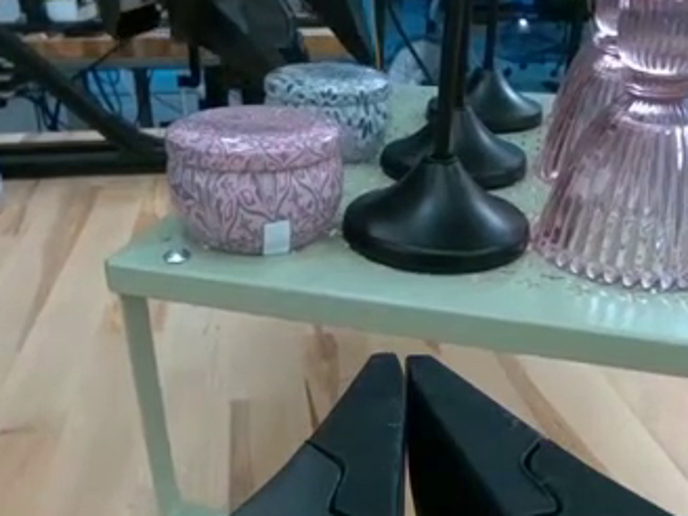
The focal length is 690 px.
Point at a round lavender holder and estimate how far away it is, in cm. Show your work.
Pixel: (254, 154)
Opposite edges: (168, 180), (342, 180)
Size in pixels = 342 - 168 = 174 px
True size ≈ 6.0 cm
Depth = focal length · true size / size in pixels = 690 · 6.0 / 174 = 23.8 cm
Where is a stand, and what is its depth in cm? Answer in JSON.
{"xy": [426, 225], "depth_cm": 22.9}
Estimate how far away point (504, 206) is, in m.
0.243
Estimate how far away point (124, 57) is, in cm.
162.1
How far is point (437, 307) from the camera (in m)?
0.208
